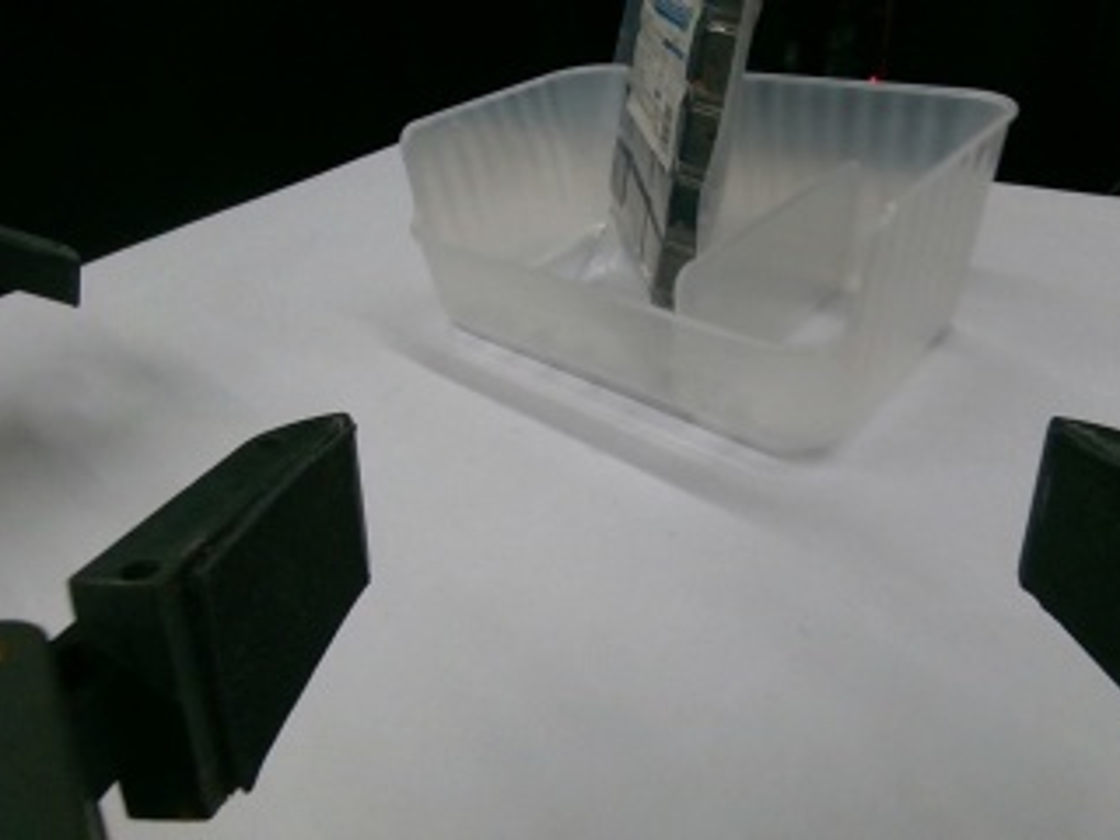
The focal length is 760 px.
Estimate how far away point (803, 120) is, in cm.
35.0
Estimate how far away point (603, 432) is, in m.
0.30
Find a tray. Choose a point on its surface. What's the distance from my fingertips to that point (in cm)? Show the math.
Where the fingertips would meet: at (684, 478), depth ≈ 11.2 cm
Tray: at (915, 225), depth ≈ 24.1 cm
Ahead = object depth - fingertip depth = 24.1 - 11.2 = 12.9 cm
Right of the fingertips ≈ 8.4 cm
Down from the fingertips ≈ -7.1 cm
Distance = √(ahead² + right² + down²) = √(12.9² + 8.4² + (-7.1)²) = 17.0 cm
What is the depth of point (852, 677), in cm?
20.2
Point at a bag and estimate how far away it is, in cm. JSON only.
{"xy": [680, 106], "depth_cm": 26.9}
